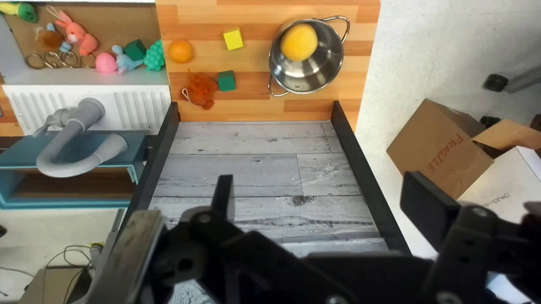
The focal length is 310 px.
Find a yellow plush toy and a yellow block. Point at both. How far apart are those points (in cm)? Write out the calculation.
Yellow plush toy: at (299, 42), depth ≈ 54.3 cm
Yellow block: at (233, 39), depth ≈ 54.5 cm
Gap in the image plane ≈ 11.7 cm
Depth gap = 54.5 - 54.3 = 0.2 cm
Distance = √(gap in the image plane² + depth gap²) = √(11.7² + 0.2²) = 11.7 cm
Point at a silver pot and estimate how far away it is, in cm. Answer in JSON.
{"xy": [325, 70], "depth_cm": 58.8}
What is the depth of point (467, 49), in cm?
111.1
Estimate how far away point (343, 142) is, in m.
0.569
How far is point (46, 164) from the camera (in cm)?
47.0
